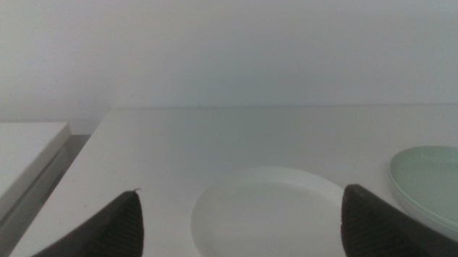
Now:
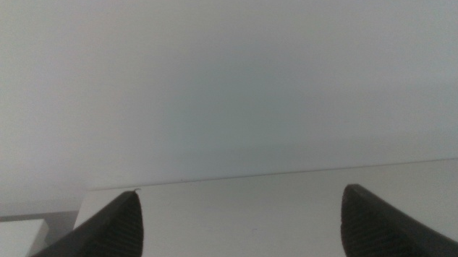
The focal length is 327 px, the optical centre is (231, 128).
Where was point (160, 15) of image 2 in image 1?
out of view
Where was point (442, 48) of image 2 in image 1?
out of view
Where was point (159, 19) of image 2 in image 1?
out of view
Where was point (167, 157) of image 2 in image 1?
[188, 78]
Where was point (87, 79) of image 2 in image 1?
out of view
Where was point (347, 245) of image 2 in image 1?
on the gripper
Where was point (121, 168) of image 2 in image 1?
[144, 87]
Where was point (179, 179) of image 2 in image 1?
[196, 106]
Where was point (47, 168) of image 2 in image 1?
[76, 81]
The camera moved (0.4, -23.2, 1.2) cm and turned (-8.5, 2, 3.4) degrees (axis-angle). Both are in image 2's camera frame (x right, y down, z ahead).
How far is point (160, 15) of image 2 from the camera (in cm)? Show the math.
Match in image 1: out of view, so can't triangulate
Depth by eye ~ 47.0 cm
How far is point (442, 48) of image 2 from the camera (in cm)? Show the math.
Match in image 1: out of view, so can't triangulate
Depth by eye ~ 52.6 cm
